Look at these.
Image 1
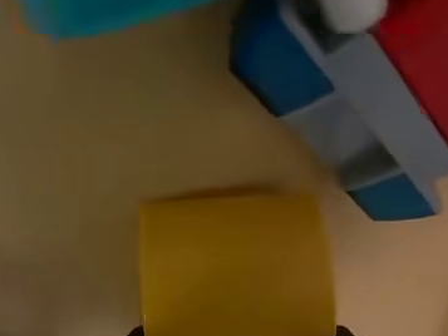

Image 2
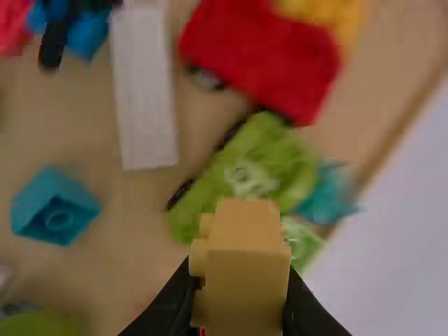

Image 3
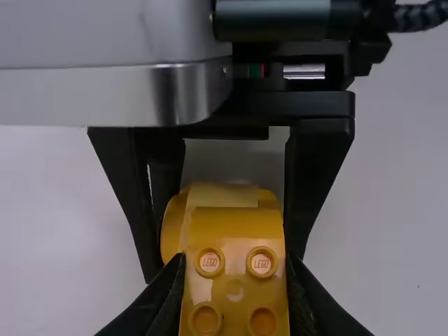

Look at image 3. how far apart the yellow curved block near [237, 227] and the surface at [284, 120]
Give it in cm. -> 4.0 centimeters
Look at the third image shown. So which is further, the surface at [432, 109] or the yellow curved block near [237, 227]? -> the surface at [432, 109]
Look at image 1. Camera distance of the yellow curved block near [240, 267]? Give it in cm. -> 8.3 centimeters
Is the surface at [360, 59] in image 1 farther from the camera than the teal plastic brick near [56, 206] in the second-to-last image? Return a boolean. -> false
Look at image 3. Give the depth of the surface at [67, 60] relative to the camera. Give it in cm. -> 4.5 centimeters
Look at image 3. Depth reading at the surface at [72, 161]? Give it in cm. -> 18.3 centimeters
